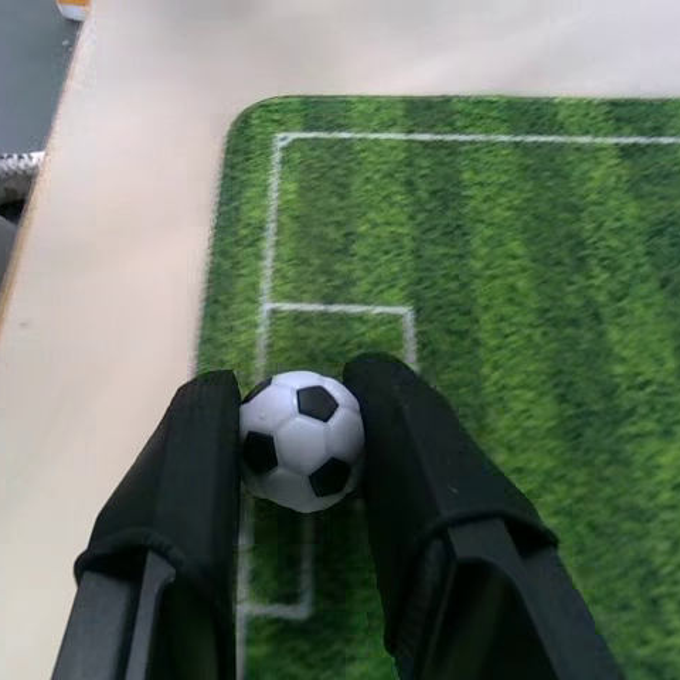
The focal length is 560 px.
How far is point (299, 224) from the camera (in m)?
0.127
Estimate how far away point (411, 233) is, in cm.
12.6
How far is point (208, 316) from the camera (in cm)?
11.9
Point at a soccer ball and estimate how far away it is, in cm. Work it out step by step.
Position in the image: (302, 439)
Endpoints: (301, 371), (301, 512)
Span in the image = 512 − 371 = 141 px
True span ≈ 2.1 cm
Distance from the camera = focal length × true span / span in the image = 560 × 2.1 / 141 = 8.3 cm
